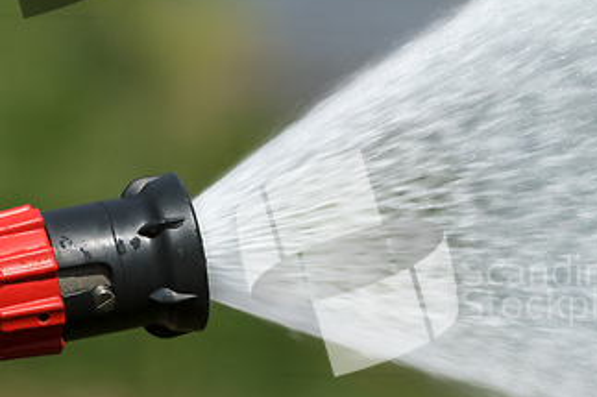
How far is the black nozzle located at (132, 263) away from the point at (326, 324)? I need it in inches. 6.7
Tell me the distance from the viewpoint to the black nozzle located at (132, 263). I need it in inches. 32.3
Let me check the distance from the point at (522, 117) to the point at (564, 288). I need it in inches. 5.2
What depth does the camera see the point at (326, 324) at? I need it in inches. 37.2
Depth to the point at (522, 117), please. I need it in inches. 36.8
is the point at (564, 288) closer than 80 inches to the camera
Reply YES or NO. YES.
